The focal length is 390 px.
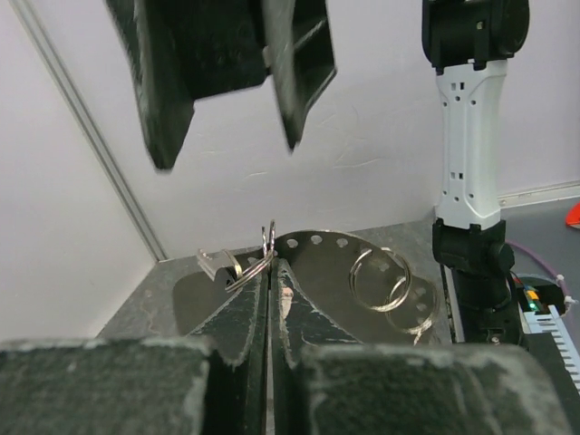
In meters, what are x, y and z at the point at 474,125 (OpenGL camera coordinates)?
(0.203, 0.102, -0.438)

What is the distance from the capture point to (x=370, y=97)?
2.498 ft

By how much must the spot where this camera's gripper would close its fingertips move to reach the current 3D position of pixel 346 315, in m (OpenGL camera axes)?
(0.031, -0.022, -0.017)

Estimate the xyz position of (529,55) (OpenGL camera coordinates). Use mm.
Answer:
(404, 273, -672)

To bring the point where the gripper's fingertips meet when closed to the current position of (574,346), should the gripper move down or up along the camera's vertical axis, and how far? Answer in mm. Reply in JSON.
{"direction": "down", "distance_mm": 136}

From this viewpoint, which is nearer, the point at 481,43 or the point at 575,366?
the point at 481,43

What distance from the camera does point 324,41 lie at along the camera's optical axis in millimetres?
188

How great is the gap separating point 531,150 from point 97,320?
0.96 metres

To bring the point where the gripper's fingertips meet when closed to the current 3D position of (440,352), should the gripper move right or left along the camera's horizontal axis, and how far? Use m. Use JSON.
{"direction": "right", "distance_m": 0.020}

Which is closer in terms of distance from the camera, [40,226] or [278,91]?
[278,91]

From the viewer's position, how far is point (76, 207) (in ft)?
2.85

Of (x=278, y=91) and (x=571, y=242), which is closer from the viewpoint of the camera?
(x=278, y=91)

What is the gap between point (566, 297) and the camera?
53.5 centimetres

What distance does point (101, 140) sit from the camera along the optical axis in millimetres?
938

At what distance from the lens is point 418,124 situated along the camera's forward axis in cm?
76.7

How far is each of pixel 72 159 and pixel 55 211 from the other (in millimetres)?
138

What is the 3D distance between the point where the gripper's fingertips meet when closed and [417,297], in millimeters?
68

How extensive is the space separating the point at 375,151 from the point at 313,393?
814 millimetres

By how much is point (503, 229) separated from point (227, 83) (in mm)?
424

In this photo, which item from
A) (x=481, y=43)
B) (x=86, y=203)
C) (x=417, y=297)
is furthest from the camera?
(x=86, y=203)

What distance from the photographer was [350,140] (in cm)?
81.3

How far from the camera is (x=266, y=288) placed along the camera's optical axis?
4.46 inches

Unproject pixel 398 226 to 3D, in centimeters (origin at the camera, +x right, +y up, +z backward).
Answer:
(22.7, -1.8, -83.3)

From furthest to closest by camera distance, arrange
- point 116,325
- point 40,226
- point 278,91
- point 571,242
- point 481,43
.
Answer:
point 116,325
point 40,226
point 571,242
point 481,43
point 278,91

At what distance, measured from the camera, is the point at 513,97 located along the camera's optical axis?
709 millimetres

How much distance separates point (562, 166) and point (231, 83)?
0.77 m

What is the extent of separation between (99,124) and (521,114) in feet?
2.96
